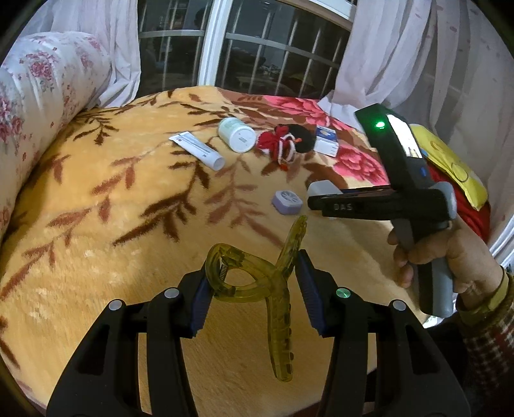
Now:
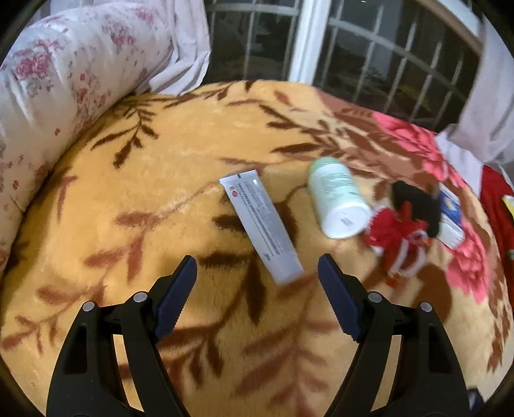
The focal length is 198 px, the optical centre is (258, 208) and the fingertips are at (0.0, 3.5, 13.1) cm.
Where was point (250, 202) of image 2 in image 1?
[189, 141]
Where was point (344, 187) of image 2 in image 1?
[237, 123]
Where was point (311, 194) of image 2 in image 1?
[221, 135]
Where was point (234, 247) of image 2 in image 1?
[186, 160]
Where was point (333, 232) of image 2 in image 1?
[237, 148]
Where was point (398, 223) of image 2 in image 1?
[273, 134]
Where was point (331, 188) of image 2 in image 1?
[230, 125]
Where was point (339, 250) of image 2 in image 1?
[244, 157]
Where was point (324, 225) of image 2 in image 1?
[231, 144]
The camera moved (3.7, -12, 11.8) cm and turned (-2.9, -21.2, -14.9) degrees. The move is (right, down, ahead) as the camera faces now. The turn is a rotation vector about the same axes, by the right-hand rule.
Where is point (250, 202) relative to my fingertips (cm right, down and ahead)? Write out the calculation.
Same point in image 1: (189, 141)
Lens distortion: too large to triangulate
Estimated depth ≈ 16.5 cm
Right of the camera = (x − centre x) × depth ÷ focal length = (250 − 258) × 16.5 ÷ 198 = -0.7 cm
Down from the camera = (y − centre y) × depth ÷ focal length = (202 − 208) × 16.5 ÷ 198 = -0.5 cm
Offset = (right, down, depth) − fingertips = (-0.7, -0.5, 16.5) − (0.0, 3.5, 13.1) = (-0.7, -4.0, 3.4) cm
Is that point where the fingertips would close? no
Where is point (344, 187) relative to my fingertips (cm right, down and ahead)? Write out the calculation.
Same point in image 1: (237, 123)
Lens distortion: too large to triangulate
Estimated depth ≈ 15.2 cm
Right of the camera ≈ 7.1 cm
Down from the camera ≈ -1.7 cm
Offset = (right, down, depth) − fingertips = (7.1, -1.7, 15.2) − (0.0, 3.5, 13.1) = (7.1, -5.2, 2.1) cm
Is that point where the fingertips would close? no
